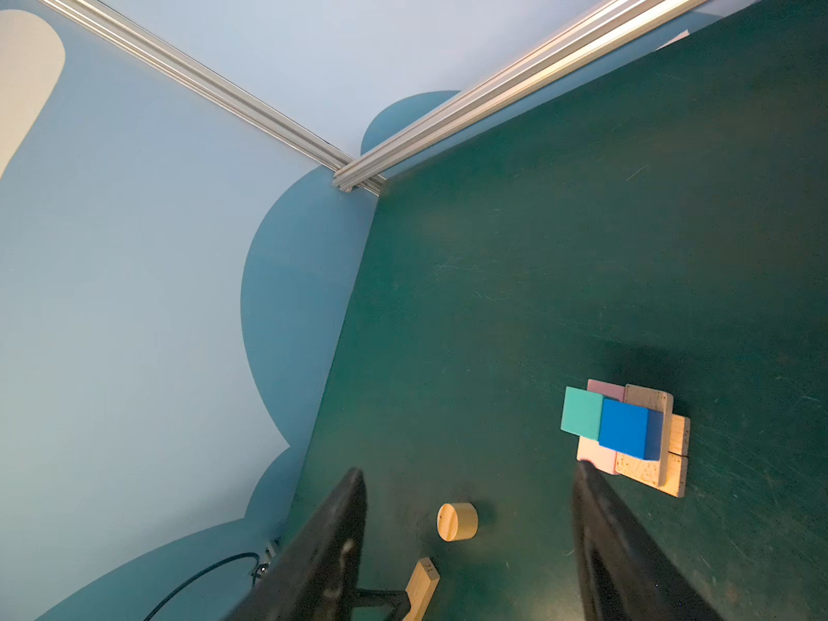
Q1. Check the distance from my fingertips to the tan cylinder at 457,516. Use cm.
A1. 29.4

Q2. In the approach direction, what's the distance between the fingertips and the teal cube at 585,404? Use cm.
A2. 12.8

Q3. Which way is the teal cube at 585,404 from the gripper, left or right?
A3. right

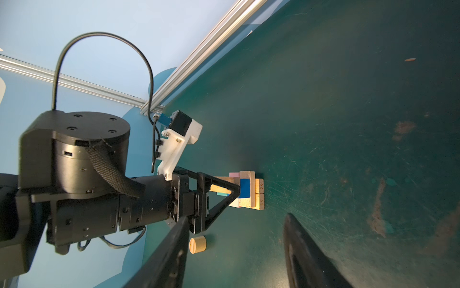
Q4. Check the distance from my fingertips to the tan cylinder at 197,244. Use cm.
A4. 35.2

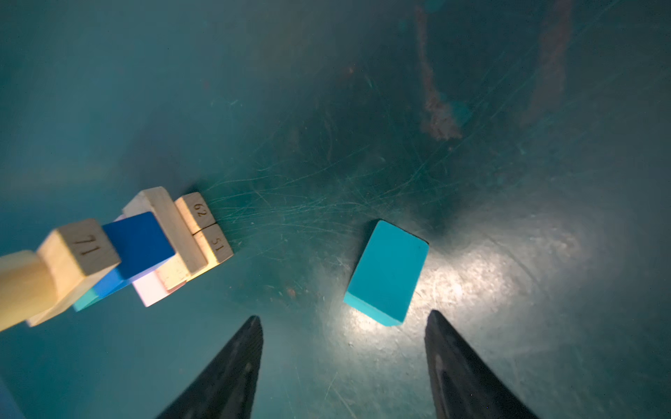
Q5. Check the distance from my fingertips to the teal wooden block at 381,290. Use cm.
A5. 3.0

